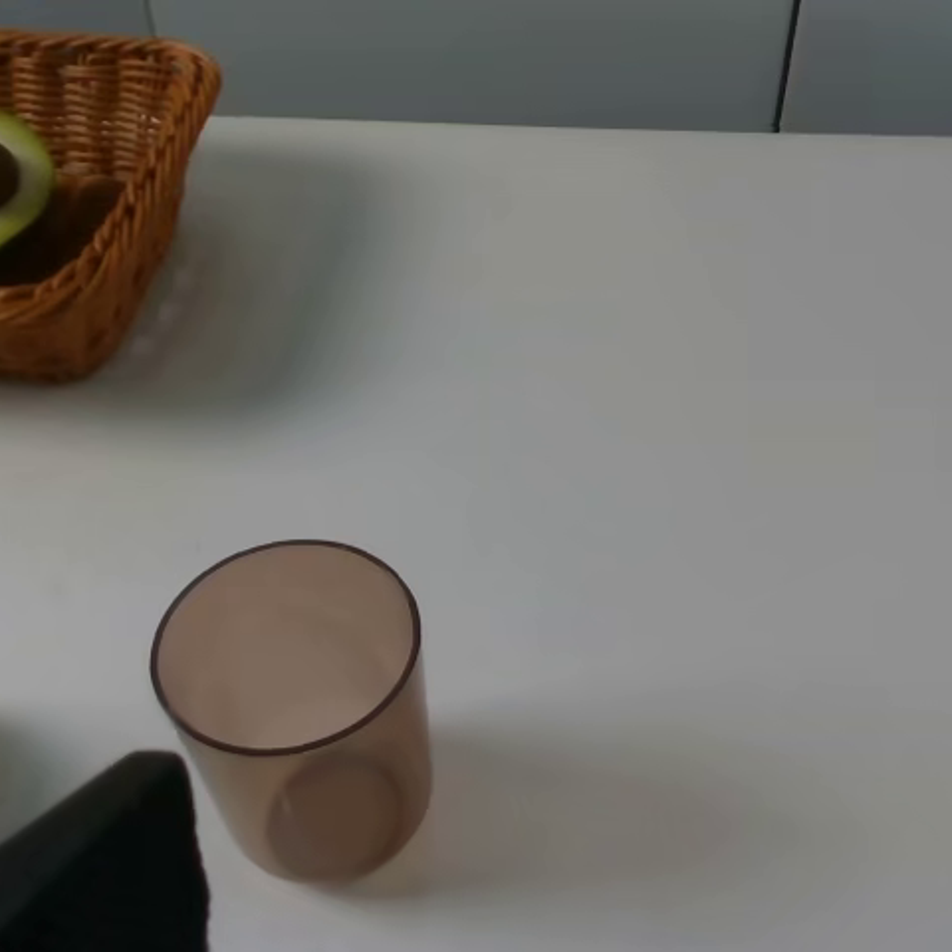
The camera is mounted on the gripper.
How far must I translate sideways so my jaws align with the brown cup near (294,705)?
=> Left 10.8 cm
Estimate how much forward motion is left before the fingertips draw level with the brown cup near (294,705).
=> 23.2 cm
